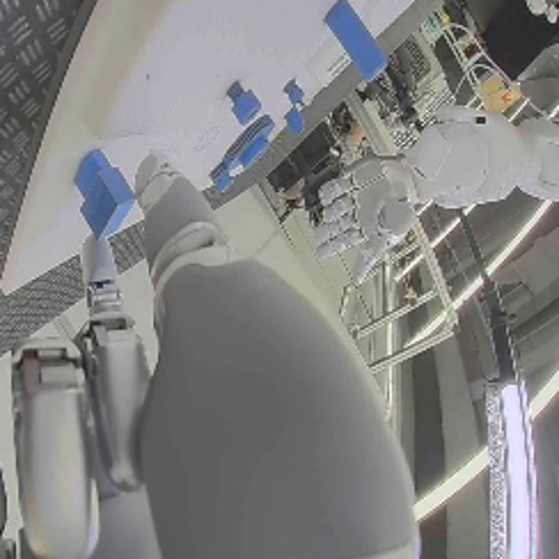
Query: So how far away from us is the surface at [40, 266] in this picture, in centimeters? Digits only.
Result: 14.3
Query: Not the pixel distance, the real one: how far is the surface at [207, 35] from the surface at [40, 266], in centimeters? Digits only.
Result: 14.1
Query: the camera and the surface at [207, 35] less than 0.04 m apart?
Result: no
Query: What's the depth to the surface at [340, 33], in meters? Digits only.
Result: 0.151
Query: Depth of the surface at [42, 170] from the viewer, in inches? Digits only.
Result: 3.4
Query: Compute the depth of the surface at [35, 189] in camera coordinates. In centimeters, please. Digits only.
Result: 9.1
